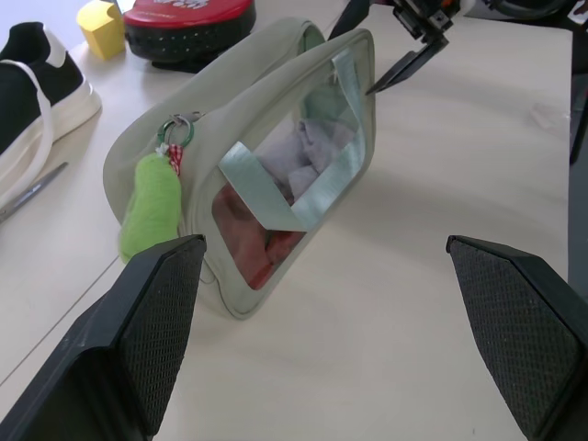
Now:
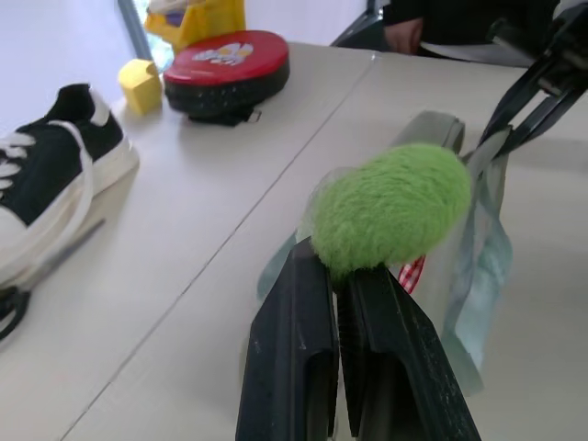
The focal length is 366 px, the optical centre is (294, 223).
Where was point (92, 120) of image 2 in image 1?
[48, 61]
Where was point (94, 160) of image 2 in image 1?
[52, 103]
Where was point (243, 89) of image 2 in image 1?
[206, 34]
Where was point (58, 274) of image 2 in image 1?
[22, 213]
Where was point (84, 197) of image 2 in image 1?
[45, 141]
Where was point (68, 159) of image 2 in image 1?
[25, 101]
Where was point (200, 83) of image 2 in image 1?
[160, 25]
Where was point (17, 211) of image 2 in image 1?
out of view
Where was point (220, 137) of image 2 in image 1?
[183, 84]
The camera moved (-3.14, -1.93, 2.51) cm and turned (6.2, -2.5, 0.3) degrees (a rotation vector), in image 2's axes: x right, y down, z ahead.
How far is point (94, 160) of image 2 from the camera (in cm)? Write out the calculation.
Match in image 1: (52, 103)
Lens distortion: small
Without the rotation = (52, 103) rotated by (-6.2, 2.5, -0.3) degrees = (80, 149)
Shift in x = 80 - 94 = -14 px
Pixels from centre = 80 - 294 = -214 px
Depth = (focal length * move right - pixels from centre * move ahead) / shift = (366 * (-3.14) - (-214) * 2.51) / (-14) = (-1149.24 - (-537.14)) / (-14) = -612.1 / (-14) = 43.7 cm
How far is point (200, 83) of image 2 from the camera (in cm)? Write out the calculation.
Match in image 1: (160, 25)
Lens distortion: small
Without the rotation = (160, 25) rotated by (-6.2, 2.5, -0.3) degrees = (183, 77)
Shift in x = 183 - 200 = -17 px
Pixels from centre = 183 - 294 = -111 px
Depth = (focal length * move right - pixels from centre * move ahead) / shift = (366 * (-3.14) - (-111) * 2.51) / (-17) = (-1149.24 - (-278.61)) / (-17) = -870.63 / (-17) = 51.2 cm
